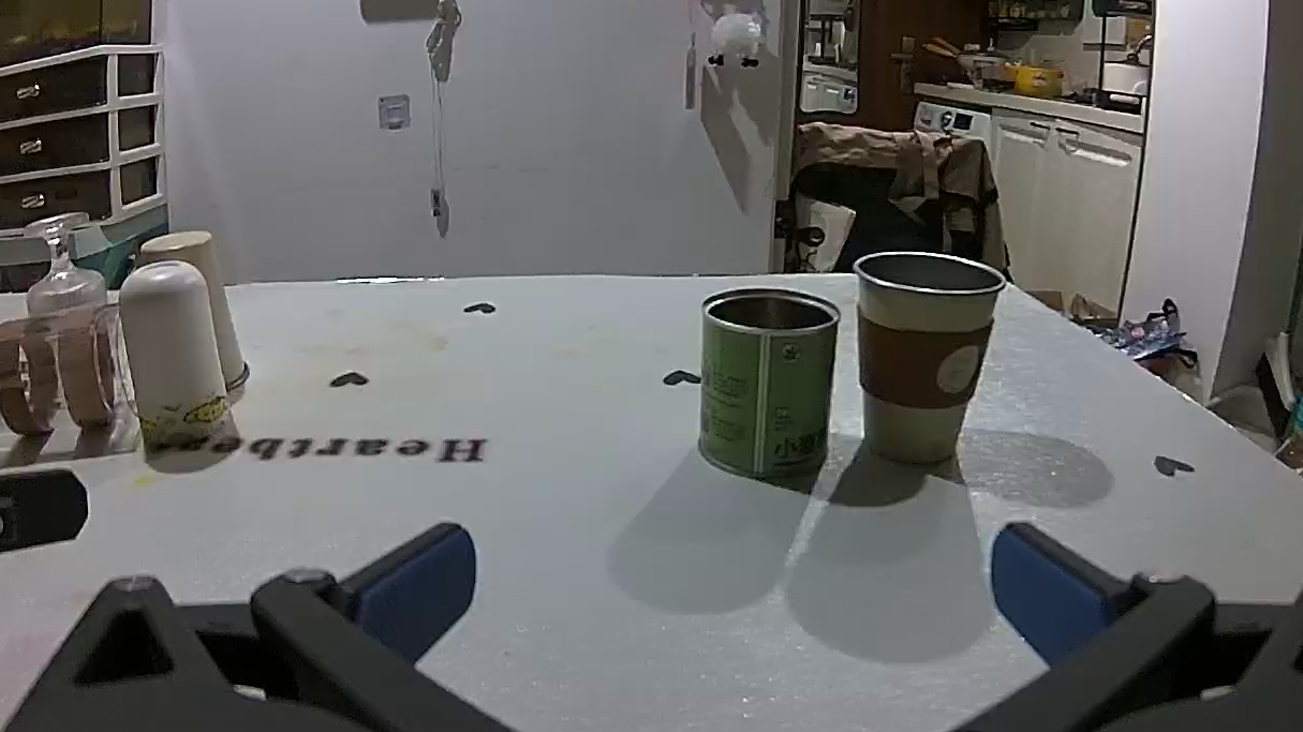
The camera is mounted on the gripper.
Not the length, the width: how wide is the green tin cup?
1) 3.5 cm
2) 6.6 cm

2) 6.6 cm

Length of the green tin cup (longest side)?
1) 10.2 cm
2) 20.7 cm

1) 10.2 cm

